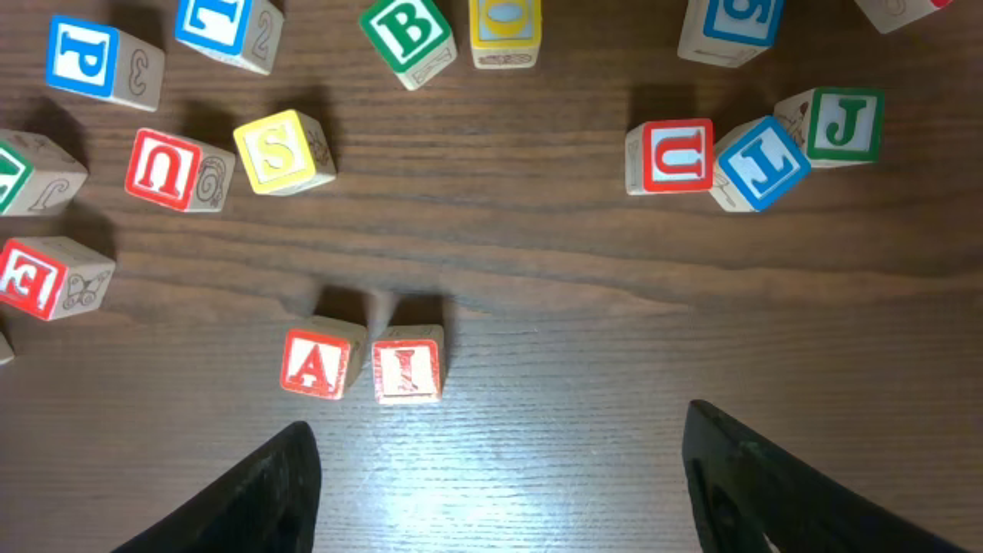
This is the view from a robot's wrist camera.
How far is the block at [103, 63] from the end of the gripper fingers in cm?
23.9

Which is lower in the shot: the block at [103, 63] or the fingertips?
the fingertips

